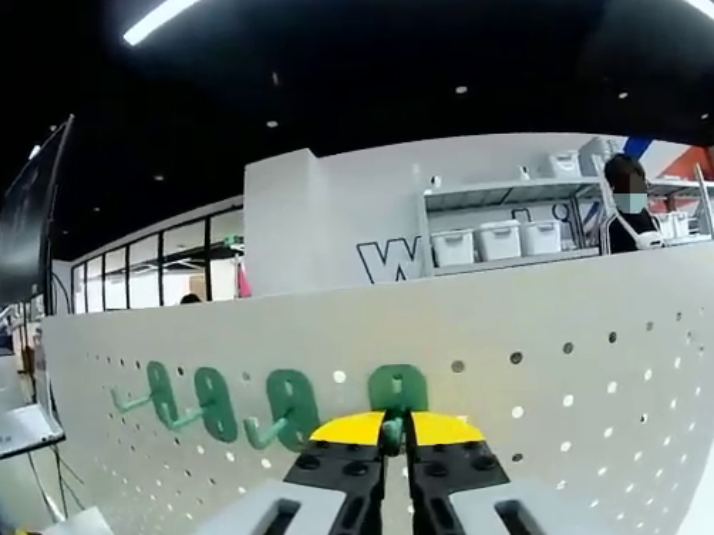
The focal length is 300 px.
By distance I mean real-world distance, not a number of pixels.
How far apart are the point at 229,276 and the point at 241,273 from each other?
3.674 feet

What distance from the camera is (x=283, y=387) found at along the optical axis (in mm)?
133

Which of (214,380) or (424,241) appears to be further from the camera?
(424,241)

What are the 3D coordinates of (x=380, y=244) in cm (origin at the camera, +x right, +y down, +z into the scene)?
(20.5, -20.6, 263.4)

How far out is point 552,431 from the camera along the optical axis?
0.10 meters

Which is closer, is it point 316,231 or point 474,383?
point 474,383

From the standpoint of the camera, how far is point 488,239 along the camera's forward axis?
1.91 meters

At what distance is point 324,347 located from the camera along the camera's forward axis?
0.13m

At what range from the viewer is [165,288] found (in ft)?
12.53

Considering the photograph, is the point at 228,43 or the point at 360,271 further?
the point at 360,271

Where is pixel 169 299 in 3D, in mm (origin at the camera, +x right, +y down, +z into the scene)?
(-2753, 452, 3775)

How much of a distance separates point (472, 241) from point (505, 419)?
2.00m

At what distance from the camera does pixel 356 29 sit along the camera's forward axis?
158.1 centimetres

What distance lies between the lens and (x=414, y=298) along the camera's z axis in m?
0.12

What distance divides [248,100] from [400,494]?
273.4 cm

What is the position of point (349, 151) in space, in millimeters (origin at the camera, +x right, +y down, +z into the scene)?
(-99, -1183, 2923)

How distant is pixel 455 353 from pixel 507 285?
36mm

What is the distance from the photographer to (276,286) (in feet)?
8.74

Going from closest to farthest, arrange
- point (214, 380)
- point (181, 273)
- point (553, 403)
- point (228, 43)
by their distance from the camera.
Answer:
point (553, 403), point (214, 380), point (228, 43), point (181, 273)

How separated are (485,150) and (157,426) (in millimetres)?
2937

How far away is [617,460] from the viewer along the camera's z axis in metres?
0.09

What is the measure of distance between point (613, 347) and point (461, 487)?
10.4cm

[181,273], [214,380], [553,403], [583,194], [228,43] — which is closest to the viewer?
[553,403]
